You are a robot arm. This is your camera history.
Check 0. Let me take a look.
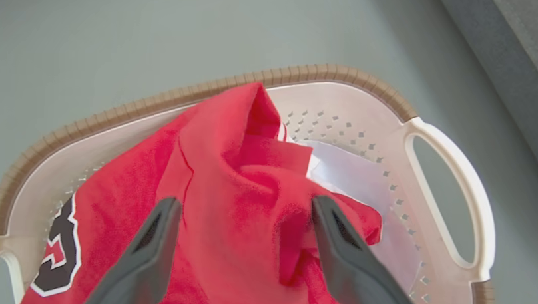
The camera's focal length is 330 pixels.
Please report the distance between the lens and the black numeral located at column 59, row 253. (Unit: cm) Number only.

19.9

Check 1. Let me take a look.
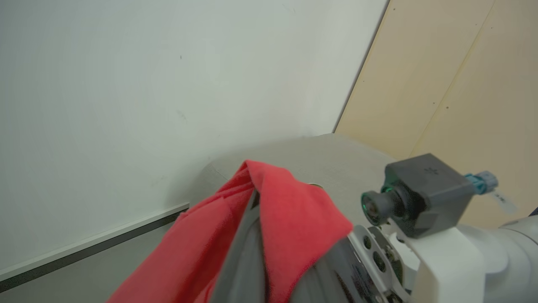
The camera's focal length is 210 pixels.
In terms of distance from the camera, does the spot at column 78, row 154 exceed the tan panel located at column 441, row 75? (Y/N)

N

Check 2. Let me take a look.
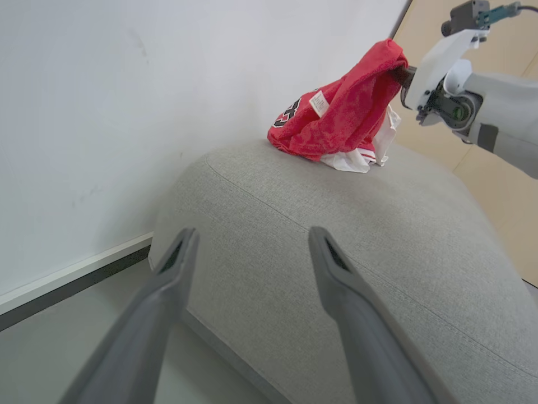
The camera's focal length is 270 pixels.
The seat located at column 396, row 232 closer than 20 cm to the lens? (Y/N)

N

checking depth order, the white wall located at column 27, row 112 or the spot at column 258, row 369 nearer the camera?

white wall located at column 27, row 112

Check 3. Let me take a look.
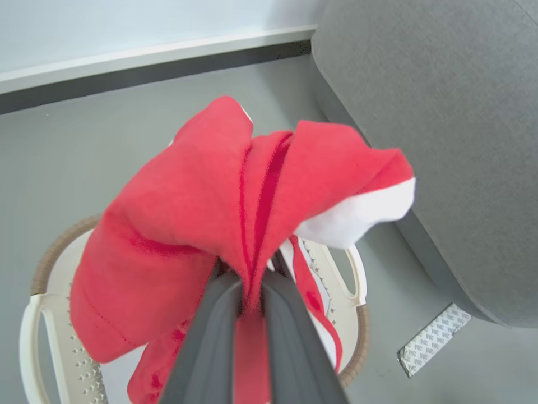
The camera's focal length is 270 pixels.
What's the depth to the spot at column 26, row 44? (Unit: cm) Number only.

34.7

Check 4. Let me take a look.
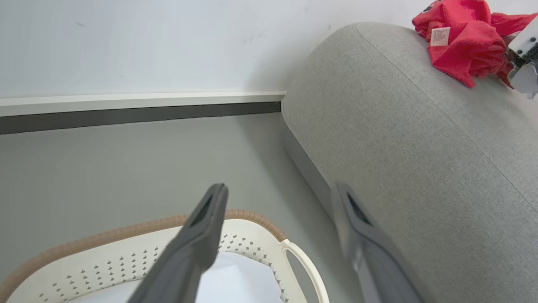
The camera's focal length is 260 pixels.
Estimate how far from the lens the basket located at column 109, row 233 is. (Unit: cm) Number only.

24.9

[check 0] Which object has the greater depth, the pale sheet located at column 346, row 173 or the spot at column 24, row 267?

pale sheet located at column 346, row 173

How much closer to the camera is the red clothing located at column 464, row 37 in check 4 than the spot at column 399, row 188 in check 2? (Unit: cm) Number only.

11.0

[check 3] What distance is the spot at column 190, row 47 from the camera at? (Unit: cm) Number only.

48.2

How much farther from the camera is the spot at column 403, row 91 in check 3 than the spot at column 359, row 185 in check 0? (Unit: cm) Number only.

7.6

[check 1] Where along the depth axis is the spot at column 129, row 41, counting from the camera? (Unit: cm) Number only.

44.5

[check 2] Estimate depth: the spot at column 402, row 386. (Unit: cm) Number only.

5.5

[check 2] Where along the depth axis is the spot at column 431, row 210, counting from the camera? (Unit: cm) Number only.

44.1

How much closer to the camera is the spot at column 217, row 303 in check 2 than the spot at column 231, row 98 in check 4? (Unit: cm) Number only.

24.8

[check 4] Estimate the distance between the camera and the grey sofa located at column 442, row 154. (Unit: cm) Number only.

34.1

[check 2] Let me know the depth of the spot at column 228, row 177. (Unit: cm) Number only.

37.4

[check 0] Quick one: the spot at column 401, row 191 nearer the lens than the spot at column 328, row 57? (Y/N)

Y

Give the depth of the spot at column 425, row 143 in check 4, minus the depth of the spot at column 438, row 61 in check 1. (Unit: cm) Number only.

-52.5

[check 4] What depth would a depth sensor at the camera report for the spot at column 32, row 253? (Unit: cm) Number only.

33.5

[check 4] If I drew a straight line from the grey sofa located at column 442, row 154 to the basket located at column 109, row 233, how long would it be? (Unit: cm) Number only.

41.1

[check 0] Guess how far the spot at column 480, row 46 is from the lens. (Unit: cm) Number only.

39.5

